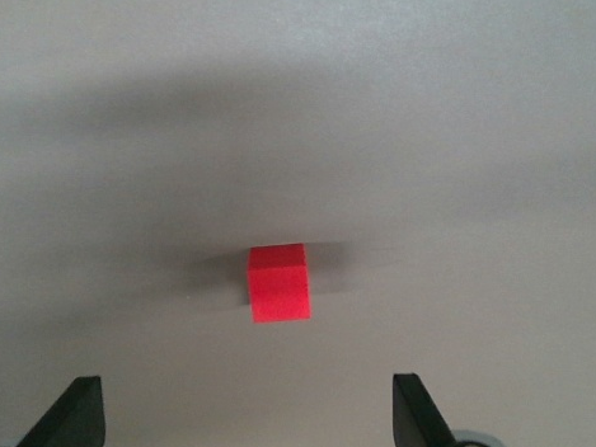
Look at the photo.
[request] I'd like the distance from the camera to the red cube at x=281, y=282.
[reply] Approx. 11.4 in.
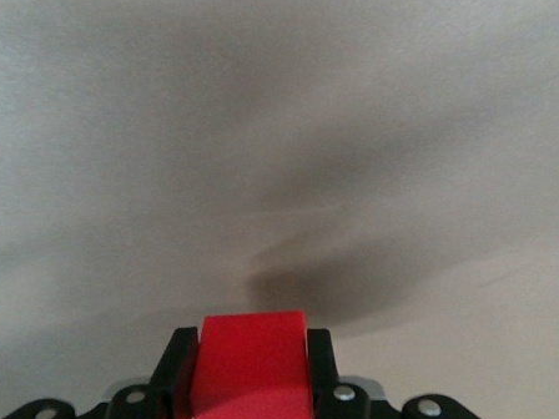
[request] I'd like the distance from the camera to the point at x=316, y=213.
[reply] Approx. 6.9 in.
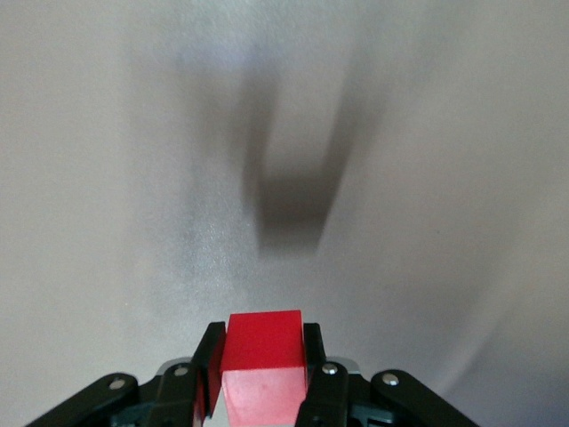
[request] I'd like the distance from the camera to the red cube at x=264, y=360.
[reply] Approx. 5.5 in.
